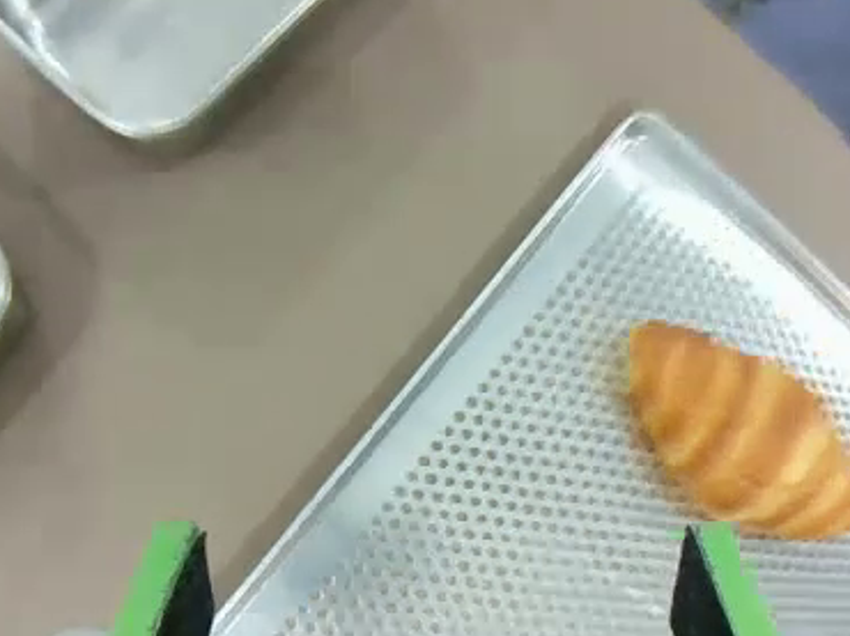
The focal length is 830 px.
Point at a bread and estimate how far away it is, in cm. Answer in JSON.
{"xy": [738, 432], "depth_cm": 33.0}
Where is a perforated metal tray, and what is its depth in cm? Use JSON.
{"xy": [495, 540], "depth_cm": 34.9}
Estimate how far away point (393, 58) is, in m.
0.378
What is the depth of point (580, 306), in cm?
37.3
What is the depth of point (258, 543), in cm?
33.4
